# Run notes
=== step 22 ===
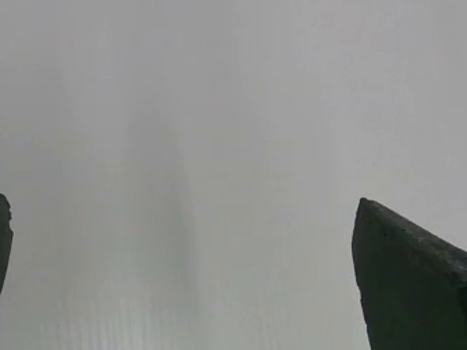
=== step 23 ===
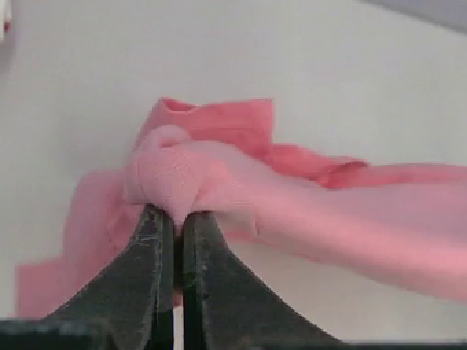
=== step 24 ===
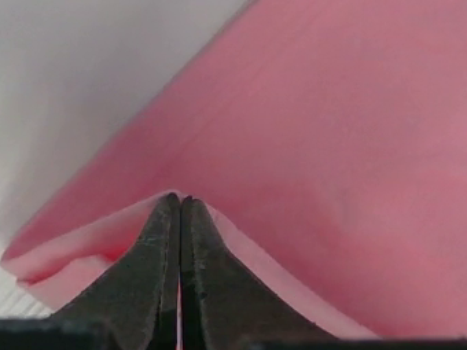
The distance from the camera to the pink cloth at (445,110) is 0.29 m.
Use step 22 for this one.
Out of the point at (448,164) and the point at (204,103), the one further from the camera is the point at (448,164).
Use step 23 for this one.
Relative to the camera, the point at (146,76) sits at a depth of 0.53 m.
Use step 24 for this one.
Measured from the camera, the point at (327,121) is 0.27 m away.
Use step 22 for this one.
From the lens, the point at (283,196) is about 0.36 m away.
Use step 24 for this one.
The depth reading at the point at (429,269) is 0.31 m.
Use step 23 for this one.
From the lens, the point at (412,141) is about 0.64 m away.
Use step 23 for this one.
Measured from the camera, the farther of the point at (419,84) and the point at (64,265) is the point at (419,84).
